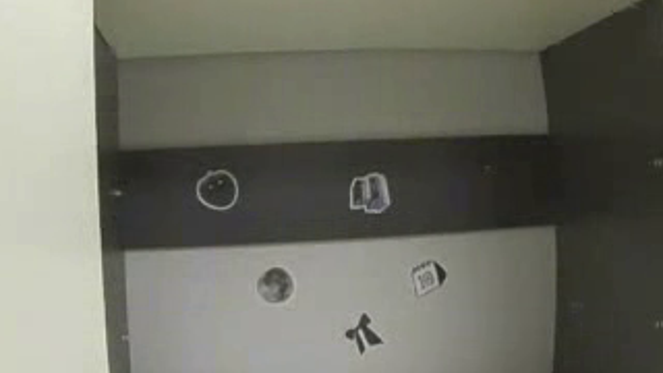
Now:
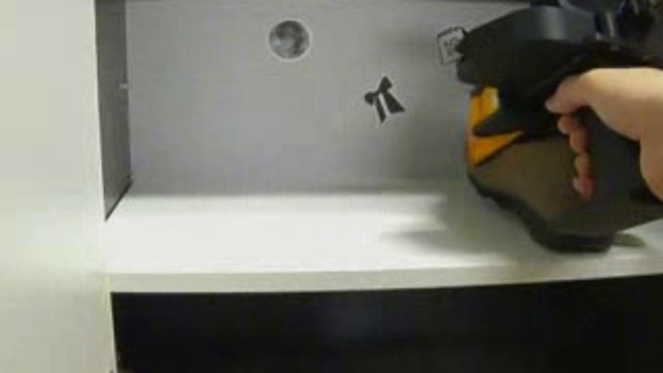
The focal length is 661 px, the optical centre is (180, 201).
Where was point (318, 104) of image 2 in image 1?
[302, 345]
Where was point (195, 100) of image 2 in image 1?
[191, 348]
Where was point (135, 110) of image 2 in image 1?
[136, 359]
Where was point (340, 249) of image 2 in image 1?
out of view
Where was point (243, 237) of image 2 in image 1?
out of view
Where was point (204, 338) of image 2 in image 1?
out of view
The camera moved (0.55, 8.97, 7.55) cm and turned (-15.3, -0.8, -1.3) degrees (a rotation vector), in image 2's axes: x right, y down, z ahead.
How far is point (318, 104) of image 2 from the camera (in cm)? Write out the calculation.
Same point in image 1: (302, 345)
Lens distortion: too large to triangulate
Depth ≈ 64.9 cm
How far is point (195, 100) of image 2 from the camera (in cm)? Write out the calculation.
Same point in image 1: (191, 348)
Lens distortion: too large to triangulate
Depth ≈ 65.2 cm
